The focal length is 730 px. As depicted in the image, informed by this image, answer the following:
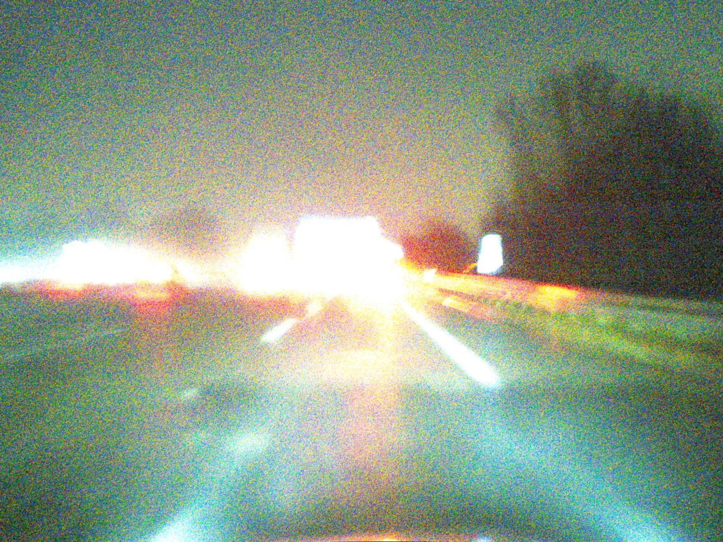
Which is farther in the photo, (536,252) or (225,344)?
(536,252)

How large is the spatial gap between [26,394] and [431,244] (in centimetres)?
3161

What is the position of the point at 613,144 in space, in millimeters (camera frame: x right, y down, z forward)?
(8725, -4158, 24974)

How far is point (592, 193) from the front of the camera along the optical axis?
29419 millimetres

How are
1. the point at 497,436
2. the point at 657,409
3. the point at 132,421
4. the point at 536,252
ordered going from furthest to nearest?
the point at 536,252 > the point at 657,409 > the point at 132,421 > the point at 497,436

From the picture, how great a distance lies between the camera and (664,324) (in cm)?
1377

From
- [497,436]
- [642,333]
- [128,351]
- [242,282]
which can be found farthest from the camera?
[242,282]

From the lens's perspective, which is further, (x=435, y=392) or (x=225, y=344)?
(x=225, y=344)

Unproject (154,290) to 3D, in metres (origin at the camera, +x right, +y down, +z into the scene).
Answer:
(-11.45, 1.04, 40.70)

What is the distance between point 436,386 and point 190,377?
3.39 metres

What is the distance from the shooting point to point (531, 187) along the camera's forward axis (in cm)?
3830

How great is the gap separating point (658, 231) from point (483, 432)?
19.5m

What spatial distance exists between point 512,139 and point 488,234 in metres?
4.94

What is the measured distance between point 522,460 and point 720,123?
17278mm

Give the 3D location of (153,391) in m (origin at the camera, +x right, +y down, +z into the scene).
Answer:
(-2.56, 1.41, 9.09)

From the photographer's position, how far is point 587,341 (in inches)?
629

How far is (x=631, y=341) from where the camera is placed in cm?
1381

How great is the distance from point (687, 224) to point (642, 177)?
2.38 m

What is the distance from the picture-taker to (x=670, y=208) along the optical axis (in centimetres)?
2258

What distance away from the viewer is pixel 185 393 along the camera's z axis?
351 inches

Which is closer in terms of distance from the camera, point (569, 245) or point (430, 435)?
point (430, 435)

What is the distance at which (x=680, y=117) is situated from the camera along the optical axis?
23.0m

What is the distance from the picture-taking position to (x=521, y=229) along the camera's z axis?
3867 cm
